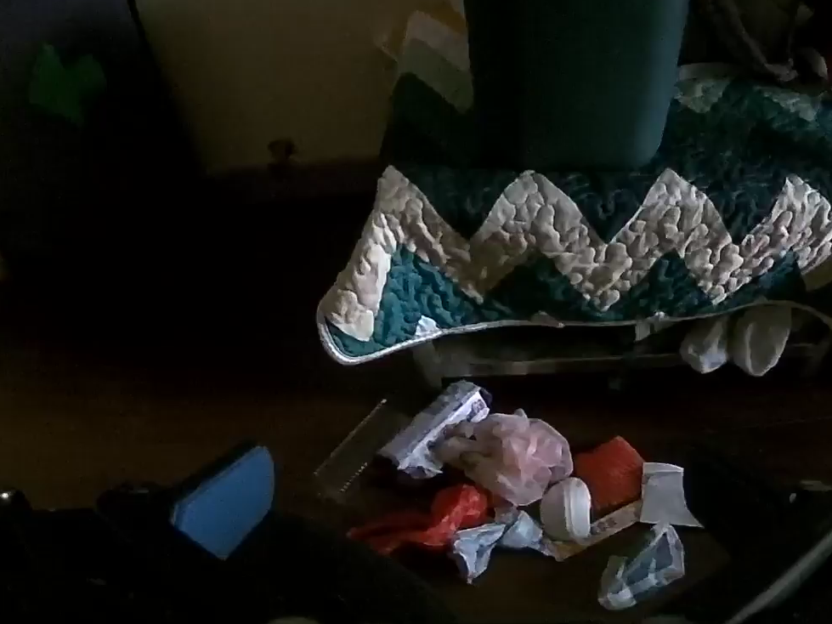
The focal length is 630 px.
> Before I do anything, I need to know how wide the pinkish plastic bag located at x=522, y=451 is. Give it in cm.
The pinkish plastic bag located at x=522, y=451: about 10.5 centimeters.
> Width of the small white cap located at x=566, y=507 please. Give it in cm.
About 6.6 centimeters.
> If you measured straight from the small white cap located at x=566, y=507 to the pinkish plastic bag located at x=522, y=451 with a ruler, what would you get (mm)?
My estimate is 92 millimeters.
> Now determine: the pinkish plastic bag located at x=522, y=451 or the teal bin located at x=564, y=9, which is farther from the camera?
The more distant is the pinkish plastic bag.
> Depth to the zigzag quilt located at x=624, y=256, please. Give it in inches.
Maybe 25.9 inches.
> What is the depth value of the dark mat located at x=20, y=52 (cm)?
Maybe 83.6 centimeters.
